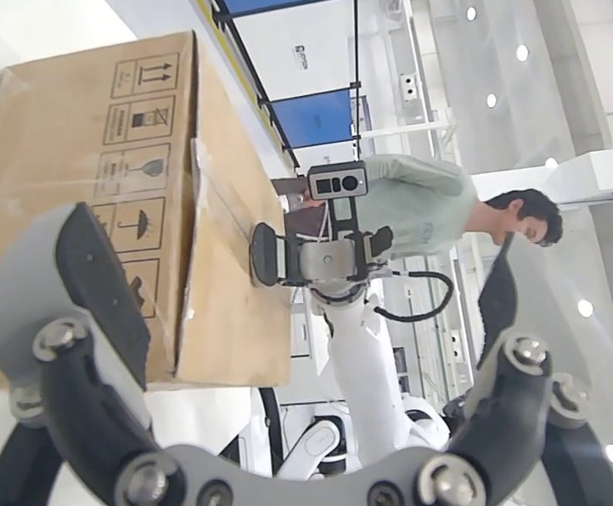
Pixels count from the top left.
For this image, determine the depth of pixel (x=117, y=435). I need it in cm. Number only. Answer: 6.8
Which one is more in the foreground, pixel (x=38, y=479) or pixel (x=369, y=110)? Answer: pixel (x=38, y=479)
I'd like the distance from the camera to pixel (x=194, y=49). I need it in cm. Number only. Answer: 27.4
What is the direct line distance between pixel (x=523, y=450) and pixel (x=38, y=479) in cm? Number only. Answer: 8.6
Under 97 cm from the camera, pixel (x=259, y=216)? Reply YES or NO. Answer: YES
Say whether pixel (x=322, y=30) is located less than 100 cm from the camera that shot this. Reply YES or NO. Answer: NO
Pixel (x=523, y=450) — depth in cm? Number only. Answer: 6.7
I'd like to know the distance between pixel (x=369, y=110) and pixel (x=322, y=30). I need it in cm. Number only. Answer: 310.4
